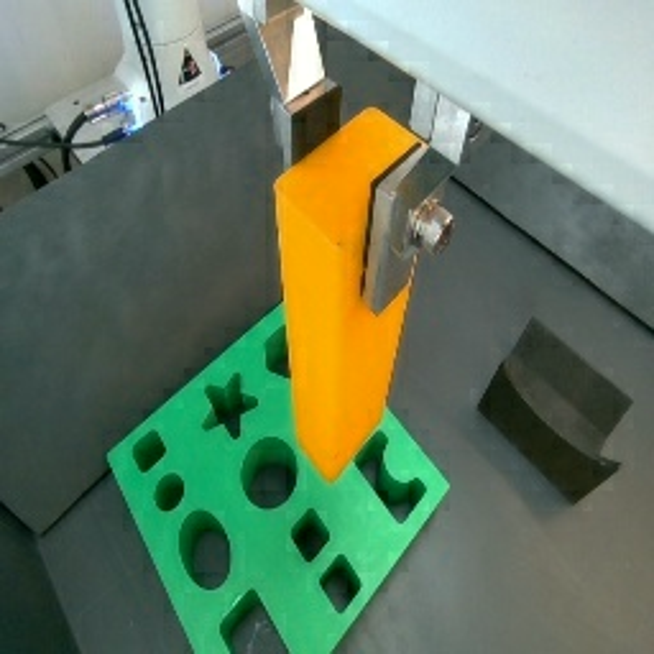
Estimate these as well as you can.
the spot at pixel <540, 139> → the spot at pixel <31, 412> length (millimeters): 444
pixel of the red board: Red board not found
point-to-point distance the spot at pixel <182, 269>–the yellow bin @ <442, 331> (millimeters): Can't see any yellow bin
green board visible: Yes
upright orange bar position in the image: <338, 310>
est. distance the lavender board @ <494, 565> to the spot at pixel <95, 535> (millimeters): Not found
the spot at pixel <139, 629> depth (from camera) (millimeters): 359
